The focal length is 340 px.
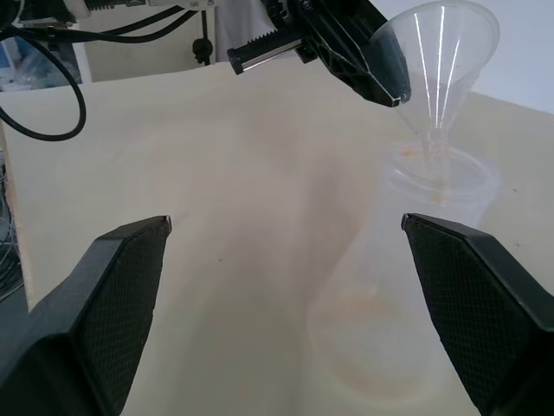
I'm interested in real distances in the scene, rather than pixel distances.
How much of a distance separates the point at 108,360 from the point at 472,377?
72mm

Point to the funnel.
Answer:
(441,52)

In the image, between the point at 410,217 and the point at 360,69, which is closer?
the point at 410,217

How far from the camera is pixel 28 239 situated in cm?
25.3

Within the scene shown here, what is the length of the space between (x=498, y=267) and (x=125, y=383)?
0.08 metres

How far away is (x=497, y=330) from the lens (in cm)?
6.2

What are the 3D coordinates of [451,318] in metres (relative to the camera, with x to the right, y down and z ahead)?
(0.040, 0.025, 0.076)

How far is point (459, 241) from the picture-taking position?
0.07m

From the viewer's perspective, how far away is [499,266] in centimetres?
6.5

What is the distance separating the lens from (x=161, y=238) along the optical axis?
0.310ft

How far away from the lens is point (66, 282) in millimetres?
64

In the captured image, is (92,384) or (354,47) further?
(354,47)

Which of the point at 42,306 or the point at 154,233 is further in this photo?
the point at 154,233

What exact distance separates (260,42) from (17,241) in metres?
0.23

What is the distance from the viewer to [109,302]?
62 mm

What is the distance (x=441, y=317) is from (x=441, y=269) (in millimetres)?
12

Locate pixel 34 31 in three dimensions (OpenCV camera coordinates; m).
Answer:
(-0.172, -0.127, 0.244)

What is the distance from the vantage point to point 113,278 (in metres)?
0.06
